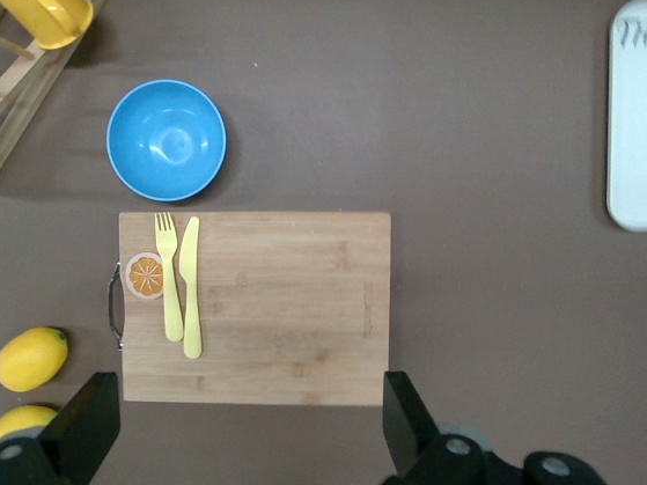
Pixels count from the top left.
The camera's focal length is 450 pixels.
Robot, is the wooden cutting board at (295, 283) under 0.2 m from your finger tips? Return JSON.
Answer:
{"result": false}
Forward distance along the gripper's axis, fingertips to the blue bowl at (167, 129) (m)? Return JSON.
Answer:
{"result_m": 0.384}
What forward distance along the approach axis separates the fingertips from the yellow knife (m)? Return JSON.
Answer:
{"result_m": 0.377}
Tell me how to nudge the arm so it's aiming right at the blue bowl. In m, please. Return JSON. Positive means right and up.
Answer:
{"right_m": -0.126, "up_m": 0.129}
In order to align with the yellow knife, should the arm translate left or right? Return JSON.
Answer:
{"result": "left"}
